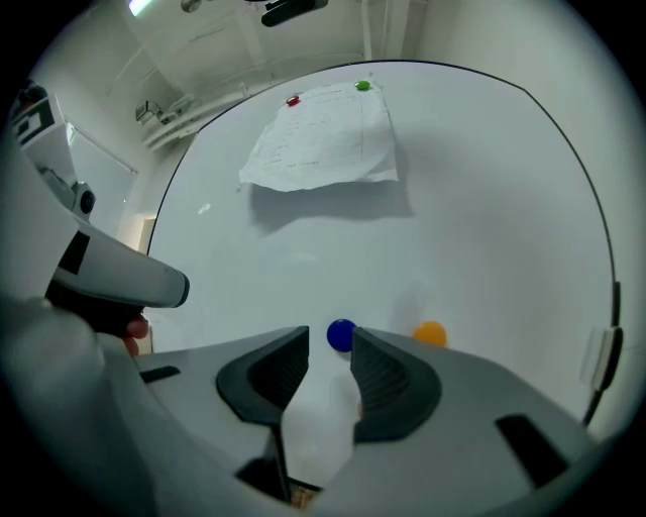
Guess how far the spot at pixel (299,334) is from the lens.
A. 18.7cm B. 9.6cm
B.
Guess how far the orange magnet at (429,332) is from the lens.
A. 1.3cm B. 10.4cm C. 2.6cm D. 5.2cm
B.
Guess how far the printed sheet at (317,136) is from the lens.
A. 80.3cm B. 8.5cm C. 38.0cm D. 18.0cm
D.
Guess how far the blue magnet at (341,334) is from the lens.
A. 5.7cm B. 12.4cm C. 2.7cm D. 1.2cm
B.
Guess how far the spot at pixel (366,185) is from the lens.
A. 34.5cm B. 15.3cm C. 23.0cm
B.
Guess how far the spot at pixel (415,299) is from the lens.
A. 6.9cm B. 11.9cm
B.
